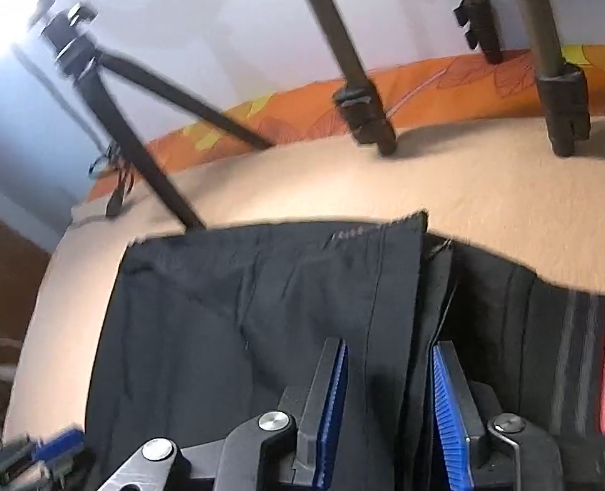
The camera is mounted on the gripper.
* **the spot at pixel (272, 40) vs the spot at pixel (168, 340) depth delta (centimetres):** 7
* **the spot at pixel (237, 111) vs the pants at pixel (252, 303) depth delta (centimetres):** 18
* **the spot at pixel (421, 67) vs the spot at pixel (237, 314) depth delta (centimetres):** 5
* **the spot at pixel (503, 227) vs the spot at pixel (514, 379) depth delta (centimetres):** 6
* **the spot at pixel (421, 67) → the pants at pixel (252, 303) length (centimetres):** 21
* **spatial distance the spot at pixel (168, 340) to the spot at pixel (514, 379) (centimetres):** 20
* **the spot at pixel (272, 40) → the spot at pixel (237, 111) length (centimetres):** 10
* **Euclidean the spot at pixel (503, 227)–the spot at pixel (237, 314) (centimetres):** 15
